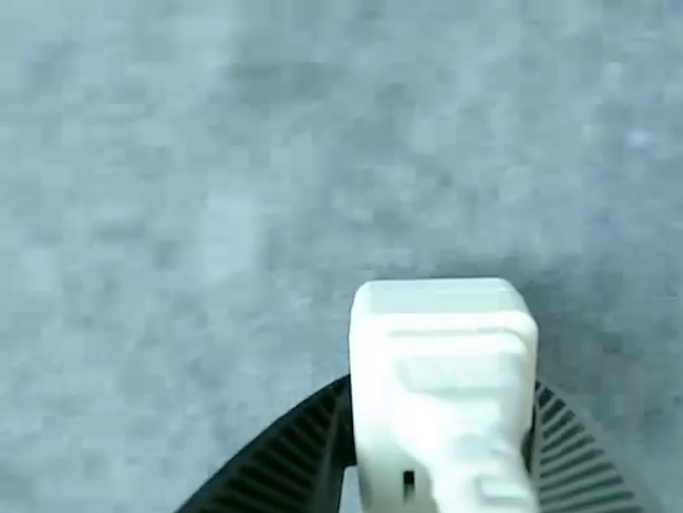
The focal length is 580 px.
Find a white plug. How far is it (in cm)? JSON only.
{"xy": [443, 350], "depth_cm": 9.6}
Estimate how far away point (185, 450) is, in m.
0.140
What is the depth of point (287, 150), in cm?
10.3
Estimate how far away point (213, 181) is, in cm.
10.5
